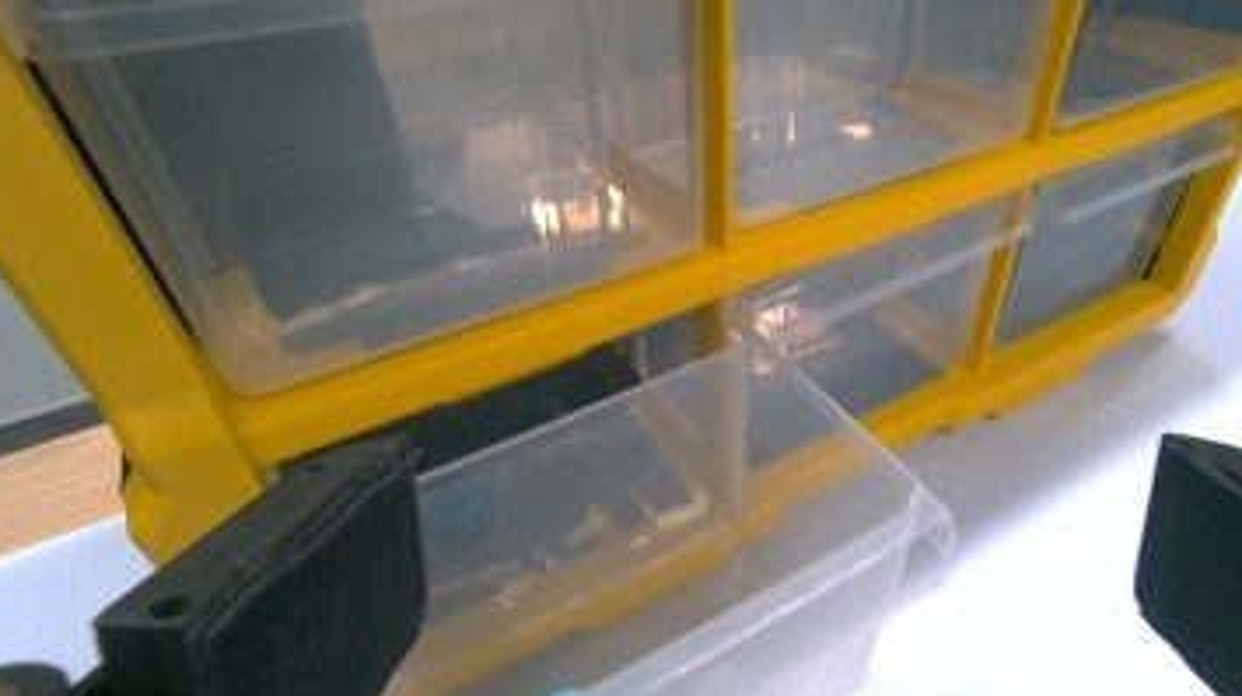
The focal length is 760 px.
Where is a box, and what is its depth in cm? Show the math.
Location: (393, 166)
Opposite edges: (117, 195), (697, 195)
Apparent span = 697 - 117 = 580 px
True span: about 11.5 cm
Depth = focal length * true span / apparent span = 760 * 11.5 / 580 = 15.1 cm
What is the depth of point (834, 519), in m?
0.190
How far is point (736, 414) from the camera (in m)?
0.213
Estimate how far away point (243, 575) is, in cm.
6.3
